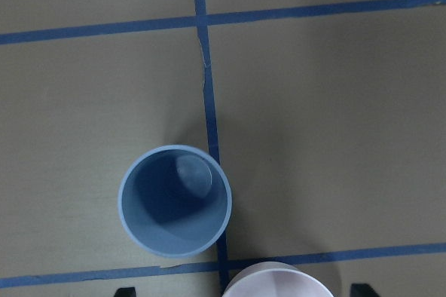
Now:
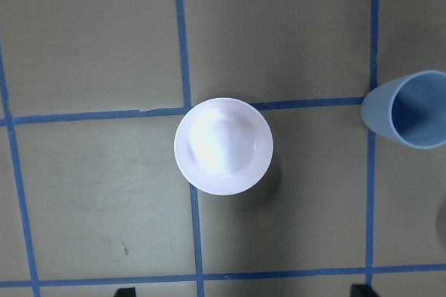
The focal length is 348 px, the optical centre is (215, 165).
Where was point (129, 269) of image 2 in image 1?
out of view
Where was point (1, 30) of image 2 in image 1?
out of view
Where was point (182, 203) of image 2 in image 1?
out of view
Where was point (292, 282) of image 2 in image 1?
out of view
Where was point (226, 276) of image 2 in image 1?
out of view
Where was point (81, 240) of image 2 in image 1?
out of view
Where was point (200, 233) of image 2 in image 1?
out of view
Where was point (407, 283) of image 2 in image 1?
out of view
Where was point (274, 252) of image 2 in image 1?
out of view
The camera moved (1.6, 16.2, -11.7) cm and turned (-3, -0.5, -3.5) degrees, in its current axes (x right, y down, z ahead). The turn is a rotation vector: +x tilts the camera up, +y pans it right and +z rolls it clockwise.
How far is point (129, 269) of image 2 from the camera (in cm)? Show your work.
In image 1: out of view, so can't triangulate
Estimated depth ≈ 51.5 cm
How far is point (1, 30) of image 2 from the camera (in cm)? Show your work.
In image 1: out of view, so can't triangulate
Estimated depth ≈ 45.8 cm
